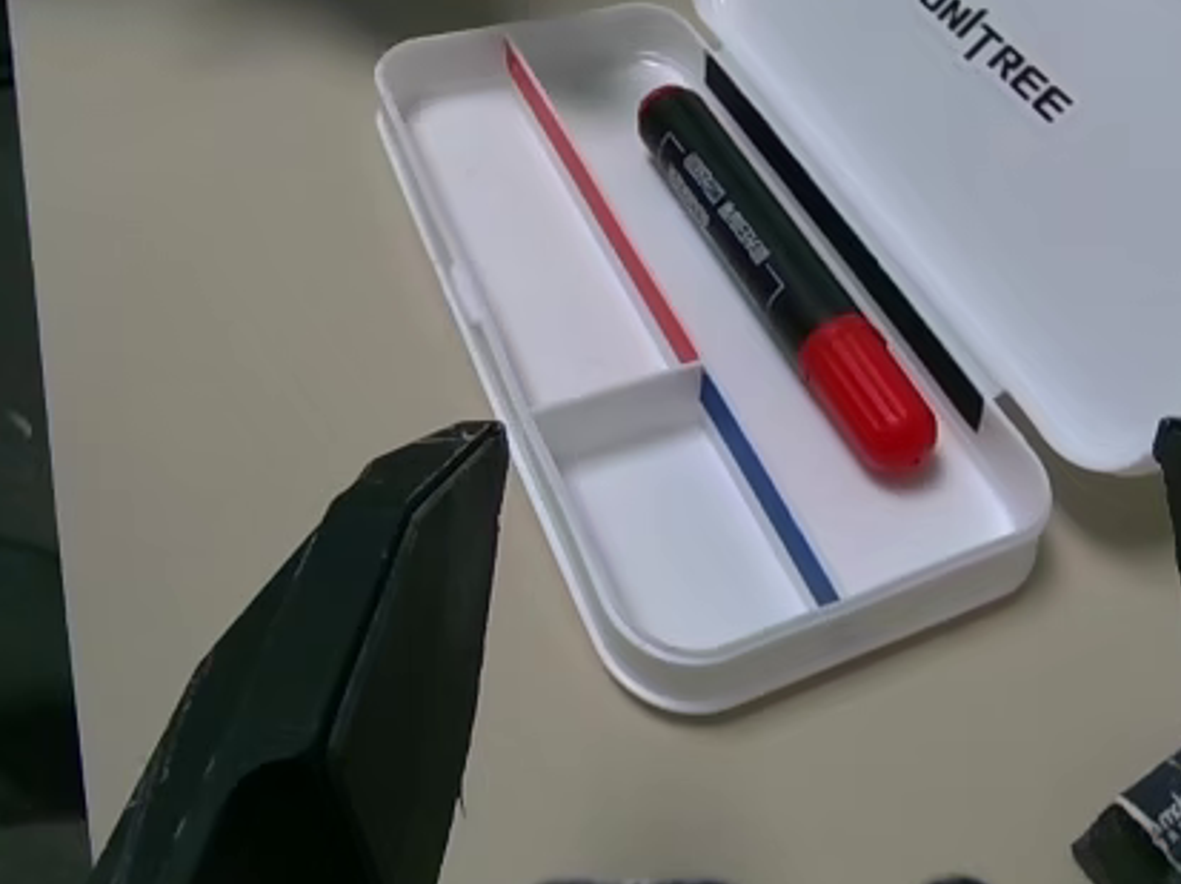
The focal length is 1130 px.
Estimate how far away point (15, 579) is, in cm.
40.8
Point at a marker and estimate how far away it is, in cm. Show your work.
Location: (804, 304)
Edge pixels: (752, 302), (815, 258)
Size in pixels = √((815 − 752)² + (302 − 258)²) = 77 px
Physical size ≈ 1.7 cm
Distance from the camera = focal length × physical size ÷ size in pixels = 1130 × 1.7 ÷ 77 = 24.9 cm
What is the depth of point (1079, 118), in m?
0.228
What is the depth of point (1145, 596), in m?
0.208
